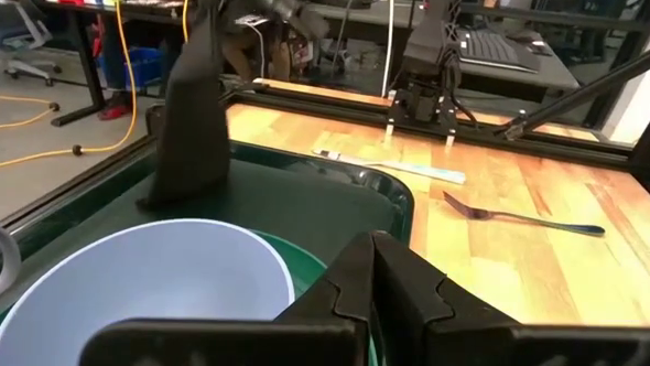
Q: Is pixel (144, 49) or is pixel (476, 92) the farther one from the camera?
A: pixel (144, 49)
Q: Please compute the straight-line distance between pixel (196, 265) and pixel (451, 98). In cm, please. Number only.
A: 53
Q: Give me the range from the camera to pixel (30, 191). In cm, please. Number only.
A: 171
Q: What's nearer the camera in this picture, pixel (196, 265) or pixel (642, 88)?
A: pixel (196, 265)
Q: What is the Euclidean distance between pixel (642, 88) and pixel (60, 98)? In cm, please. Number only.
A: 442
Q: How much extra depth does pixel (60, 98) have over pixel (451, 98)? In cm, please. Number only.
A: 211
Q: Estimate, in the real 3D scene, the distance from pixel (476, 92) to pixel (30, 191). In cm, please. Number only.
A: 200
